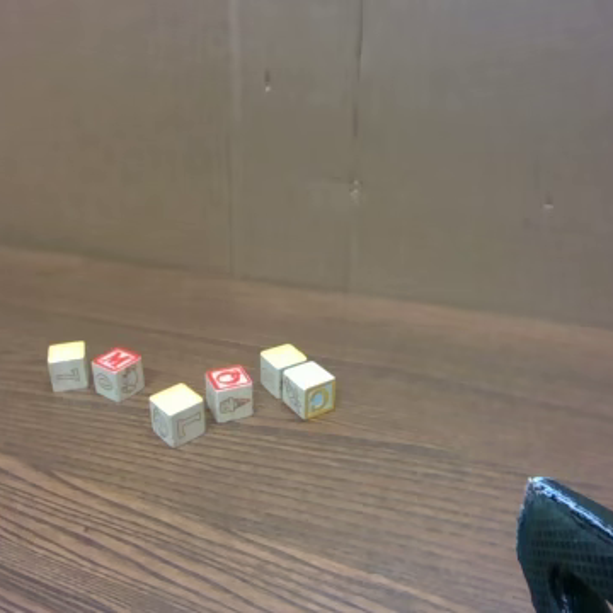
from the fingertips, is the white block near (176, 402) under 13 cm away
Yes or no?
no
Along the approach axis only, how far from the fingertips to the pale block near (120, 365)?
31.7 cm
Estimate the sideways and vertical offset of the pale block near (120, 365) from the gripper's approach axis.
left: 10.7 cm; down: 16.2 cm
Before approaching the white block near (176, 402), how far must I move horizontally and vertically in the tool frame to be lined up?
left: 5.5 cm; down: 16.1 cm
